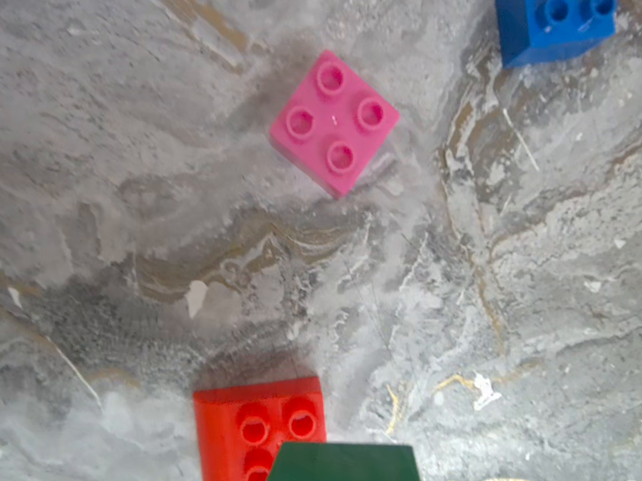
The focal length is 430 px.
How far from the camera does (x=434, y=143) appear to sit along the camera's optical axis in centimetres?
16.4

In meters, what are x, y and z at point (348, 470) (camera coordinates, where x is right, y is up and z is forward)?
(0.006, -0.045, 0.085)

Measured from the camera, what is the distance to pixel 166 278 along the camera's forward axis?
15.8cm

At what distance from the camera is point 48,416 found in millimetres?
155

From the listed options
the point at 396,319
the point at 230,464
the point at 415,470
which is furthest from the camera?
the point at 396,319

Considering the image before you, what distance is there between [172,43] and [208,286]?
0.263 ft

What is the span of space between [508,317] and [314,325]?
7.7 centimetres

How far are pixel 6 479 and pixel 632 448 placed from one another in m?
0.246

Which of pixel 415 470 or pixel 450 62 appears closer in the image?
pixel 415 470

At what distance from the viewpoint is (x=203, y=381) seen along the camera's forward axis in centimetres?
15.9

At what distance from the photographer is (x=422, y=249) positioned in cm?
16.4

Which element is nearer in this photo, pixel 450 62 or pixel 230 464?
pixel 230 464

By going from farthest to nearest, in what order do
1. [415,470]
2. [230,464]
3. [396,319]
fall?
[396,319], [230,464], [415,470]

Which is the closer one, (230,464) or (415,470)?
(415,470)

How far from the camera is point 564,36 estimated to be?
14.8 centimetres

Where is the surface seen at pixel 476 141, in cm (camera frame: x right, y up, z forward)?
(6.0, 3.5, 16.5)

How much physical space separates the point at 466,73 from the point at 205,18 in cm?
9.6

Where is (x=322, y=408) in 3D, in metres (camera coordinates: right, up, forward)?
(0.001, -0.056, 0.148)

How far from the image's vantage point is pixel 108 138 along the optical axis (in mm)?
157

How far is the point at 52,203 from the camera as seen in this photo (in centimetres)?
15.6

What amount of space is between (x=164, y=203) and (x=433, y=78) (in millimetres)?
107

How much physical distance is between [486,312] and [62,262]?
157mm

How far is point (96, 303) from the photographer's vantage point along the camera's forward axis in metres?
0.156
